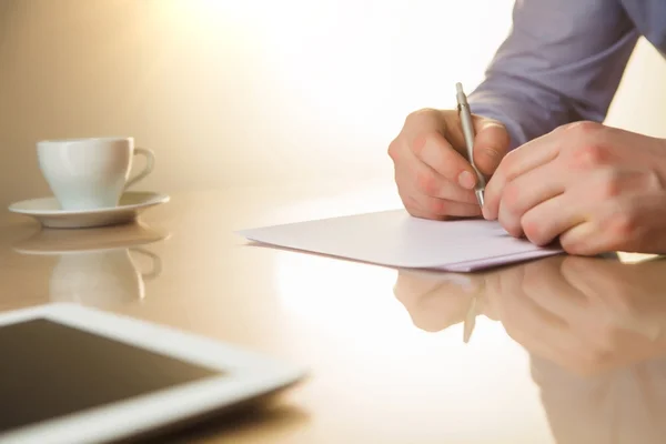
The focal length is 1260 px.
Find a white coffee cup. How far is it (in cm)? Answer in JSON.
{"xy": [90, 170], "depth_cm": 131.4}
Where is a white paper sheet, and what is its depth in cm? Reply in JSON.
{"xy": [403, 241], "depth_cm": 106.2}
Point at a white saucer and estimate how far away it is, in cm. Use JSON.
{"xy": [88, 217], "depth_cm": 129.1}
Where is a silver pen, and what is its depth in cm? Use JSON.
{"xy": [470, 139], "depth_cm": 119.1}
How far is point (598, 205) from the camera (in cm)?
97.9
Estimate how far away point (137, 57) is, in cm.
160.7
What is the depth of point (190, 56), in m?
1.649
